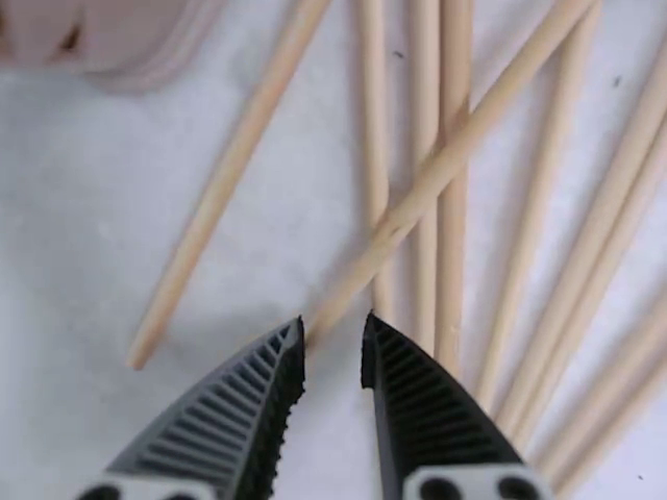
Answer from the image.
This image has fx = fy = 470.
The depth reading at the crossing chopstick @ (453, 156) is 10.9 cm.
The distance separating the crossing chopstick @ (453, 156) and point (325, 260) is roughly 4.0 cm.
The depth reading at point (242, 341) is 13.0 cm.
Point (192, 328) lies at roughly 12.9 cm from the camera.
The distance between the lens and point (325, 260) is 12.1 cm.
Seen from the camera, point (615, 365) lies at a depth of 12.7 cm.
